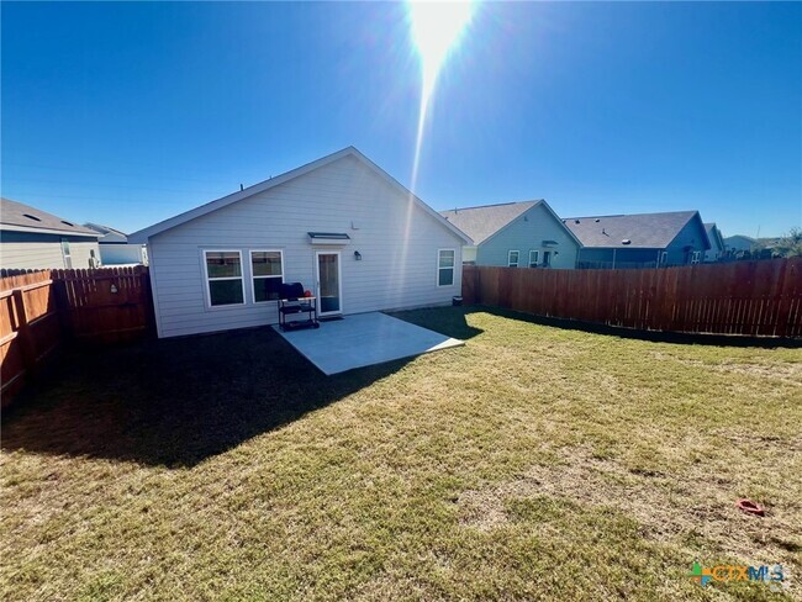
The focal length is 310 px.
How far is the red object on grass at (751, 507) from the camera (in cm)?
254.9
